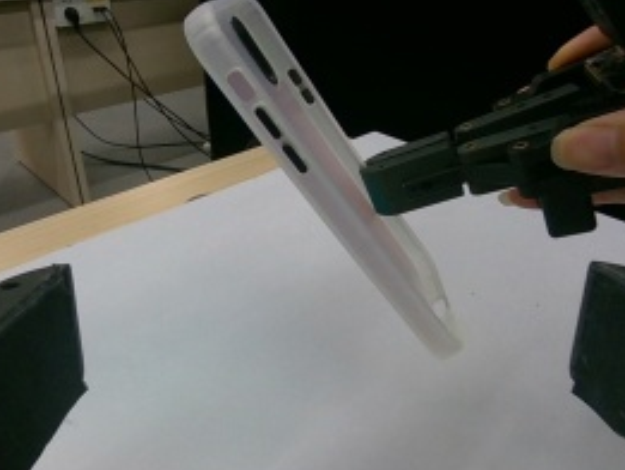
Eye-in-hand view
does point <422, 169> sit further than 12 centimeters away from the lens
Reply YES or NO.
YES

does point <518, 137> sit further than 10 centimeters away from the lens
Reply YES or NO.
YES

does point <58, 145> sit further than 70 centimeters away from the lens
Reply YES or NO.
YES

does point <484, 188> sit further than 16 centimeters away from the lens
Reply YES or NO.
YES

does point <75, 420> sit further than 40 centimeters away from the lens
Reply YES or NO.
NO

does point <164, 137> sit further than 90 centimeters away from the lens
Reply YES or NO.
YES

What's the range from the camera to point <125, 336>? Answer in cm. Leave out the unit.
34.3

